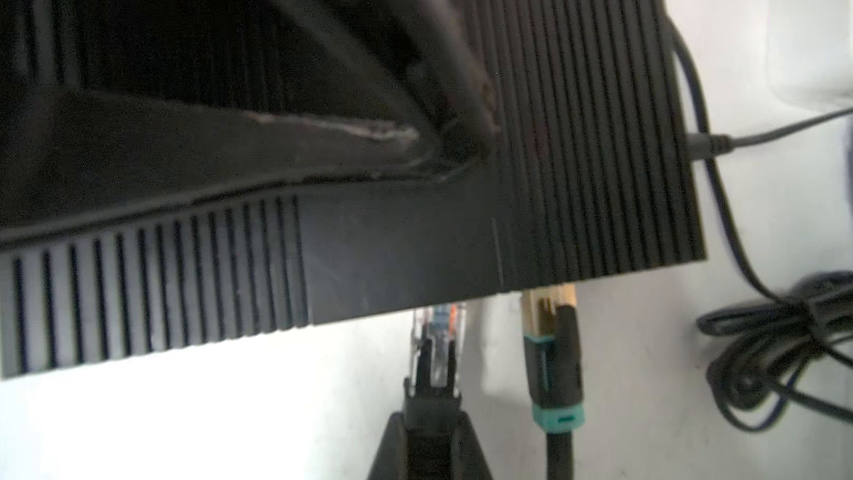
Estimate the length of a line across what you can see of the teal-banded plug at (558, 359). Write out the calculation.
True size ≈ 1.3 cm
Opposite edges: (526, 362), (580, 357)
Size in pixels = sqrt((580 - 526)^2 + (362 - 357)^2) = 54 px
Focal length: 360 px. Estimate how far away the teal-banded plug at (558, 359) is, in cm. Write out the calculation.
Distance = focal length * true size / size in pixels = 360 * 1.3 / 54 = 8.7 cm
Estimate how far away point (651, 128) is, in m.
0.085
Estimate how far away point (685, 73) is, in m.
0.118
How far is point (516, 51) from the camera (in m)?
0.081
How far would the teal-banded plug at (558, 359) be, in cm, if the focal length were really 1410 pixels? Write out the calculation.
Distance = focal length * true size / size in pixels = 1410 * 1.3 / 54 = 33.9 cm
